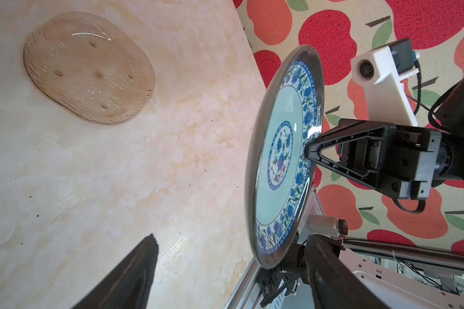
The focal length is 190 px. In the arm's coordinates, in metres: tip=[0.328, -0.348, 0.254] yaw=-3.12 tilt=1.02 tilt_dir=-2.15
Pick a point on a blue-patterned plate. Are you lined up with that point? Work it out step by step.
Blue-patterned plate: pixel (290, 115)
Going straight down, the gripper lands at: (110, 219)
Offset right in the image ≈ 0.073 m
Offset up in the image ≈ 0.086 m
Image right, in the arm's axes = (cos(yaw), sin(yaw)) = (cos(-3.12), sin(-3.12)) = (-1.000, -0.022)
Image up, in the arm's axes = (-sin(yaw), cos(yaw)) = (0.022, -1.000)
Move = offset right · image right + offset up · image up = 0.073 · (-1.000, -0.022) + 0.086 · (0.022, -1.000) = (-0.071, -0.088) m
Goal = tip + move = (0.328, -0.348) + (-0.071, -0.088) = (0.257, -0.436) m
Distance to move = √((-0.071)² + (-0.088)²) = 0.113 m
Lined up (within 0.02 m)? 0.113 ≥ 0.02, so no
